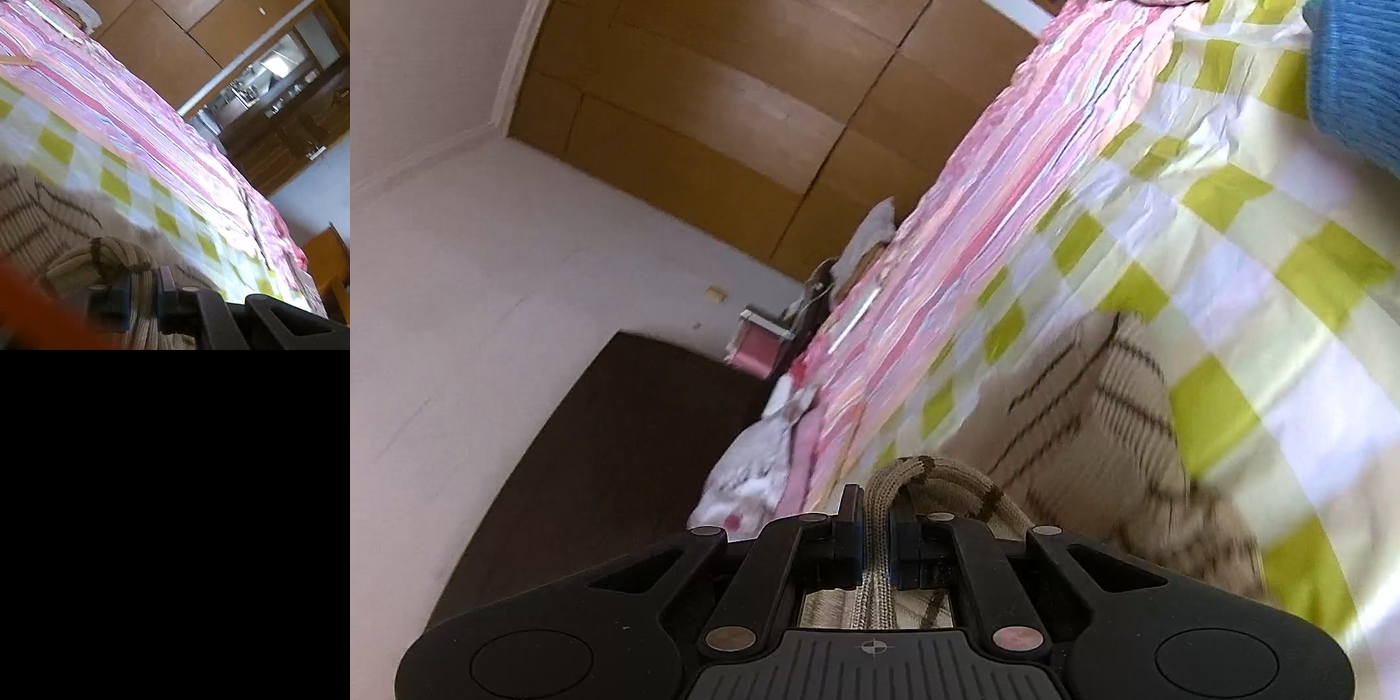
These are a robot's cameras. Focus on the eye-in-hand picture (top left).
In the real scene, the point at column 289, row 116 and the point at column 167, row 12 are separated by 177.6 cm, point to point.
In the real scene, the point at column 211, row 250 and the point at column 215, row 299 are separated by 49.6 cm, point to point.
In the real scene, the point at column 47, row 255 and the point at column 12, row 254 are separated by 3.3 cm, point to point.
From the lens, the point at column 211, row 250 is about 57.7 cm away.
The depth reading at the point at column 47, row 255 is 24.3 cm.
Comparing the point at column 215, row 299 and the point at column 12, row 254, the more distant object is the point at column 12, row 254.
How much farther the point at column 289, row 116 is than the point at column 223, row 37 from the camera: 101.1 cm.
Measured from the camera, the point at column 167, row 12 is 197.5 cm away.
